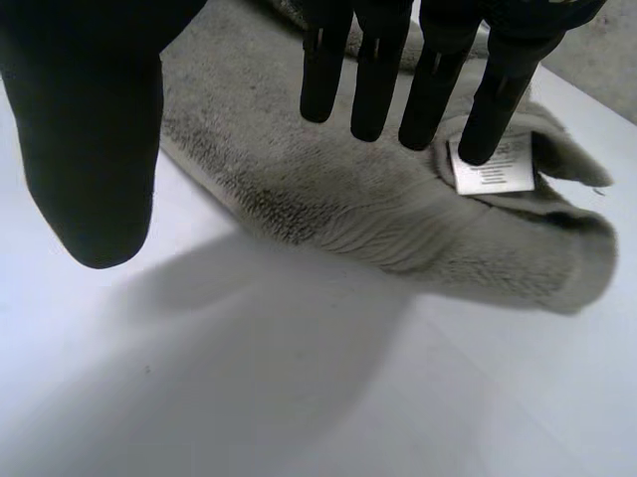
**Question:** Determine whether the spot at pixel (x=552, y=93) is located at a distance greater than 30 centimetres from the camera. Reply YES or NO.
**Answer:** YES.

**Question:** I want to know how far the spot at pixel (x=602, y=38) is from the camera. Answer in cm. Leave out the unit.
**Answer:** 51.0

**Question:** Find the real distance, not the image one, between the spot at pixel (x=610, y=138) and the spot at pixel (x=602, y=38). Answer in cm. Leave out the unit.
**Answer:** 15.0

**Question:** Depth reading at the spot at pixel (x=610, y=138)? Answer in cm. Leave out the unit.
**Answer:** 46.7

